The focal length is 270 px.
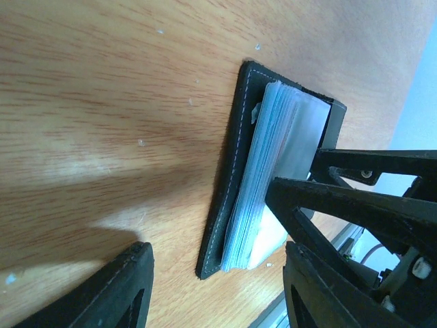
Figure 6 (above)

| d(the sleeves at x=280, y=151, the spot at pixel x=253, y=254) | 0.058 metres. |
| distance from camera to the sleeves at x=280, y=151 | 0.130 metres. |
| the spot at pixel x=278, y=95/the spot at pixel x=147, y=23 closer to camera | The spot at pixel x=147, y=23. |
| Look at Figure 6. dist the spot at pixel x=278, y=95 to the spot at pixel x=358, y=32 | 0.149 metres. |
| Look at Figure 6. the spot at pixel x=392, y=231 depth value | 0.091 metres. |
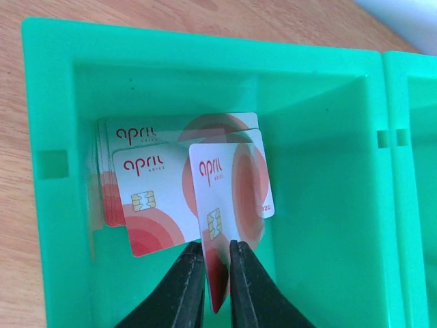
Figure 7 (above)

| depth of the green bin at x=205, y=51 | 0.078 metres. |
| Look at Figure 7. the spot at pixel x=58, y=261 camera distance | 0.063 metres. |
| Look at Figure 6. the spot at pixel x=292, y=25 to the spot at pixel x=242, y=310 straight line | 0.192 metres. |
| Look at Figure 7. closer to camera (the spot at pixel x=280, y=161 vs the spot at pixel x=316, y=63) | The spot at pixel x=316, y=63. |
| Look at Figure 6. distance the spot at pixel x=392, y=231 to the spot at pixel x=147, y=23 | 0.102 metres. |
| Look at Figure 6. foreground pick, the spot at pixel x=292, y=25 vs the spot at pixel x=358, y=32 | The spot at pixel x=292, y=25. |
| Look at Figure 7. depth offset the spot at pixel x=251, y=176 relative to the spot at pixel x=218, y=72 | 0.062 metres. |
